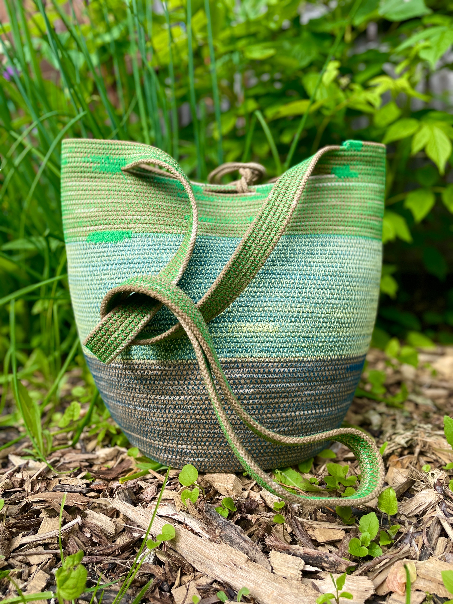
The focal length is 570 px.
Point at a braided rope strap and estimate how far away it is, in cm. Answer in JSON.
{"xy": [212, 306], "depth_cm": 47.0}
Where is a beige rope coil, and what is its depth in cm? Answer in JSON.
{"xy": [243, 171], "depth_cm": 58.3}
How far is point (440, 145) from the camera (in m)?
0.709
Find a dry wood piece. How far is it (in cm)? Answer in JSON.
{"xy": [310, 555], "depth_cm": 45.3}
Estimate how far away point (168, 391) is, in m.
0.493
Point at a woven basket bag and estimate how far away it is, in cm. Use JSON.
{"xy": [228, 302], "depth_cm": 47.2}
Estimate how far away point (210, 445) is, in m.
0.508
